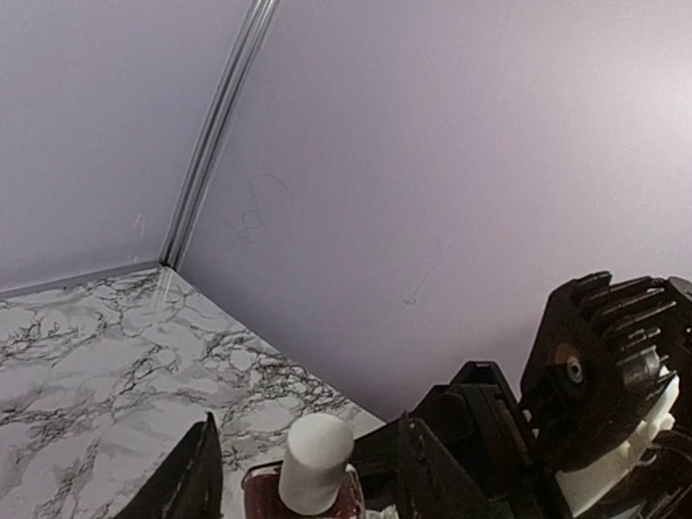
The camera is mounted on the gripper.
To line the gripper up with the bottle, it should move 0.002m right and 0.013m down.
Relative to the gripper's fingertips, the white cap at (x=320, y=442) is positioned 0.003m right, 0.001m down and 0.001m forward.
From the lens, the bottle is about 0.095m away.
